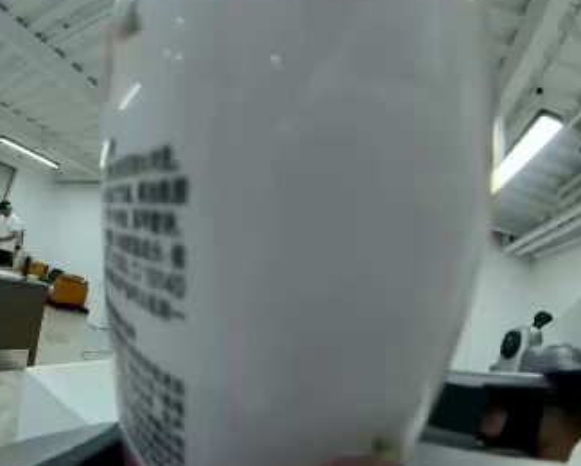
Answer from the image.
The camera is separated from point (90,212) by 15.0 ft.
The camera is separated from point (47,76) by 7.1 ft.
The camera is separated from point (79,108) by 9.2 ft.
